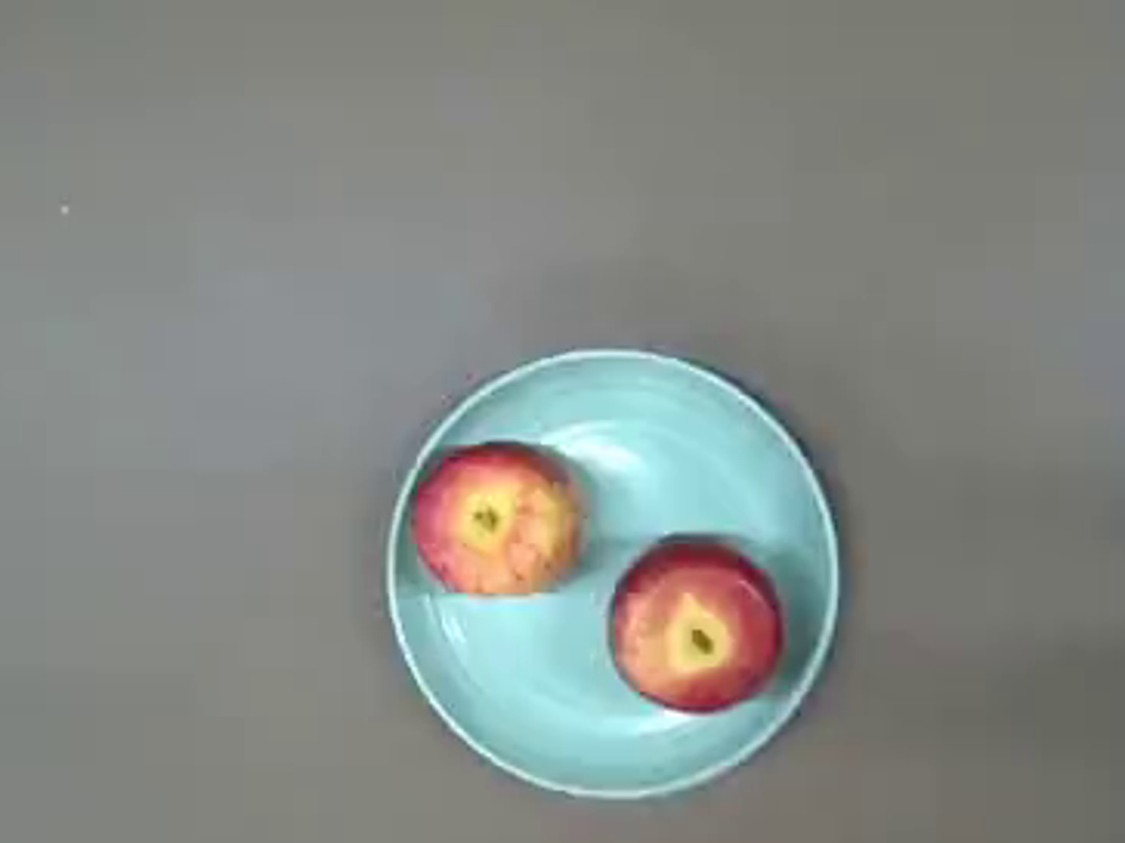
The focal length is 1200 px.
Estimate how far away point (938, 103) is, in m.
0.52
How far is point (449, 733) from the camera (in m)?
0.57
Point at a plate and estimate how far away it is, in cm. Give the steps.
Position in the image: (669, 449)
Endpoints: (387, 574), (839, 574)
Apparent size = 839 - 387 = 452 px
Actual size ≈ 20.3 cm
Distance = focal length × actual size / apparent size = 1200 × 20.3 / 452 = 53.9 cm
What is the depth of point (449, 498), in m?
0.50
